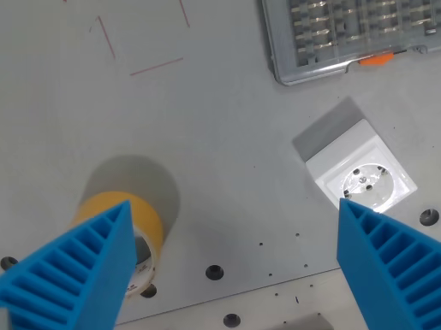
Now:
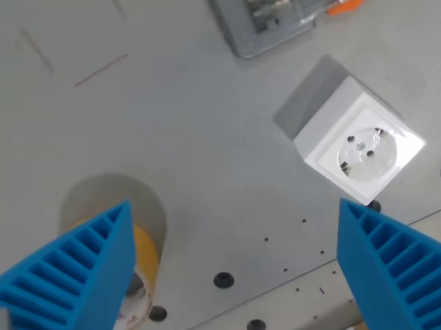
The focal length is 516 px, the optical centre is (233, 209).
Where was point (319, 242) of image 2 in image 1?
[307, 255]
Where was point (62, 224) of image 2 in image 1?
[85, 191]
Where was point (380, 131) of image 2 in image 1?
[382, 170]
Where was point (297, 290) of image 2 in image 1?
[276, 295]
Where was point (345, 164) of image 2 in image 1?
[347, 192]
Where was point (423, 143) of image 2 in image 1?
[415, 187]
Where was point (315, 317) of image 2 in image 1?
[285, 322]
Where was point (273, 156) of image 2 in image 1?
[284, 173]
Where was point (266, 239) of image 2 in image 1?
[260, 244]
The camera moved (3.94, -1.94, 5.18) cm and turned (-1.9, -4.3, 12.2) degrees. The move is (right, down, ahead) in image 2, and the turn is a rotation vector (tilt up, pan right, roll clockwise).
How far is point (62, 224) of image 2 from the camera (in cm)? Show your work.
Match in image 1: (85, 191)
Lens distortion: small
Corrected for the turn = (85, 191) rotated by (1.9, 4.3, -12.2) degrees = (123, 202)
Shift in x = 123 - 62 = 61 px
Pixels from centre = 123 - 233 = -110 px
Depth = (focal length * move right - pixels from centre * move ahead) / shift = (516 * 3.94 - (-110) * 5.18) / 61 = (2033.04 - (-569.8)) / 61 = 2602.84 / 61 = 42.7 cm
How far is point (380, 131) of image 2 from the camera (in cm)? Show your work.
Match in image 1: (382, 170)
Lens distortion: small
Corrected for the turn = (382, 170) rotated by (1.9, 4.3, -12.2) degrees = (411, 116)
Shift in x = 411 - 380 = 31 px
Pixels from centre = 411 - 233 = 178 px
Depth = (focal length * move right - pixels from centre * move ahead) / shift = (516 * 3.94 - 178 * 5.18) / 31 = (2033.04 - 922.04) / 31 = 1111 / 31 = 35.8 cm
